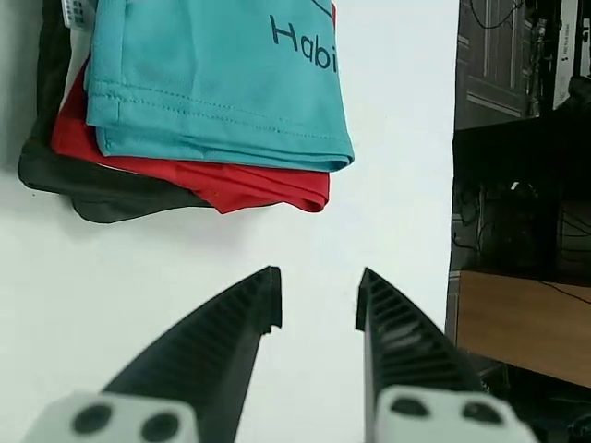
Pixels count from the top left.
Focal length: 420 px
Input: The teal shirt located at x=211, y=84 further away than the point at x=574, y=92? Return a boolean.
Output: False
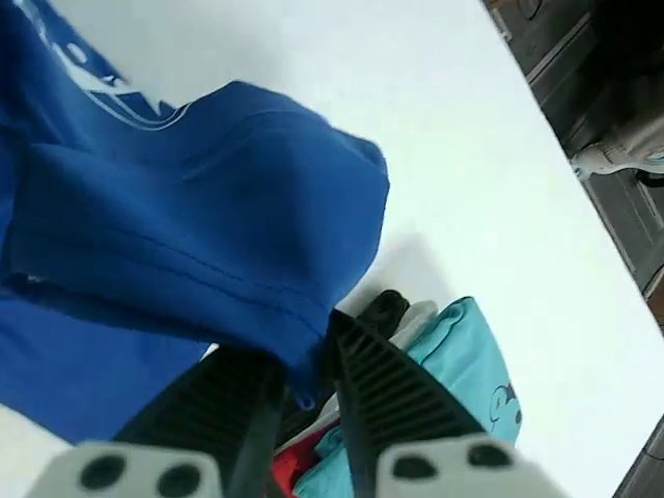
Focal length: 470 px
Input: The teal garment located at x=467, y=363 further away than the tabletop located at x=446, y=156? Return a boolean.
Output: False
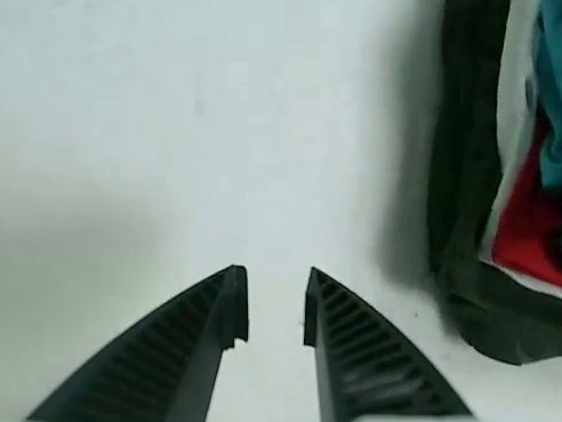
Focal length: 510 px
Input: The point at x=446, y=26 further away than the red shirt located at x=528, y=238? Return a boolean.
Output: True
